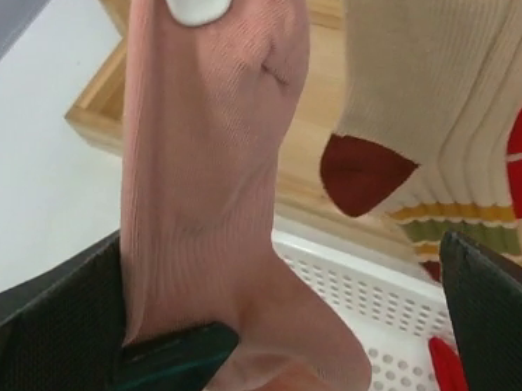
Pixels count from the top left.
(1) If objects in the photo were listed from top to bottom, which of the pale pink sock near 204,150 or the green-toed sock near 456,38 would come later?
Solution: The pale pink sock.
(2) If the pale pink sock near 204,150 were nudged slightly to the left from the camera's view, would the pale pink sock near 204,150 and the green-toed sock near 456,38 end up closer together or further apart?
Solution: Further apart.
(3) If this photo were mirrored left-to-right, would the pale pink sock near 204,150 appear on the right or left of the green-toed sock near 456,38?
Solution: Right.
